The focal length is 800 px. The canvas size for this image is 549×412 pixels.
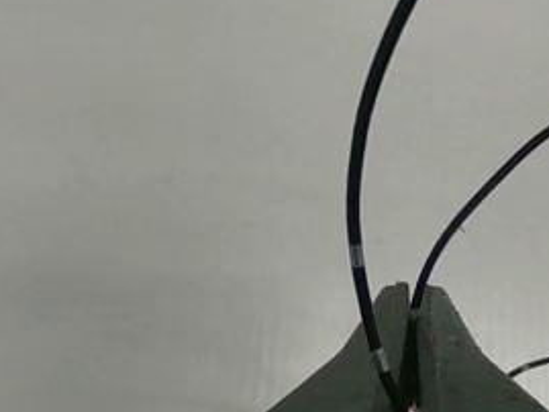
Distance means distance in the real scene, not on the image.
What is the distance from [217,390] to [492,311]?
109 millimetres

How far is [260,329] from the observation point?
305 mm

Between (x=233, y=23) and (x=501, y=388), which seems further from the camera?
(x=233, y=23)

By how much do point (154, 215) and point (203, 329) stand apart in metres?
0.046

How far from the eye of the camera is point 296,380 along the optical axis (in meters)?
0.302

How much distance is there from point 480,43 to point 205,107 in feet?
0.379

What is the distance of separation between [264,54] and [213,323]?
10.7 cm

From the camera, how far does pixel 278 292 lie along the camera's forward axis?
30.8 cm

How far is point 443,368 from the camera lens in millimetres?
99

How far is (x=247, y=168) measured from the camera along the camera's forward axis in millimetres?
315

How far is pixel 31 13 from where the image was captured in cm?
32.3

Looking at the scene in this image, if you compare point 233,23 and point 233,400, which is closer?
point 233,400

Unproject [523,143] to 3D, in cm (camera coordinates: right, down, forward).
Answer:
(10.2, -2.6, 32.0)

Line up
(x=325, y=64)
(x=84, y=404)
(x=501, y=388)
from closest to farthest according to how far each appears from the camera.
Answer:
(x=501, y=388) < (x=84, y=404) < (x=325, y=64)

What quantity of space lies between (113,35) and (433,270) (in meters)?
0.153

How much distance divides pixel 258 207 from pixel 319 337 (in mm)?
55

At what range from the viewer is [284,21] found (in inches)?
12.82

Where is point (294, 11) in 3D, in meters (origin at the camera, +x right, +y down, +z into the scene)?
(0.009, -0.078, 0.326)

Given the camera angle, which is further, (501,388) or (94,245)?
(94,245)

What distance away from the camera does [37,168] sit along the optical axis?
0.313 m

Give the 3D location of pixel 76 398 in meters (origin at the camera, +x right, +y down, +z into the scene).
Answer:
(-0.069, 0.068, 0.300)

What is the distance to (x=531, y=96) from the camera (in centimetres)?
32.4

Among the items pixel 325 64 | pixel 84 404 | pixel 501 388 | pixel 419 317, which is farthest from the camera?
pixel 325 64
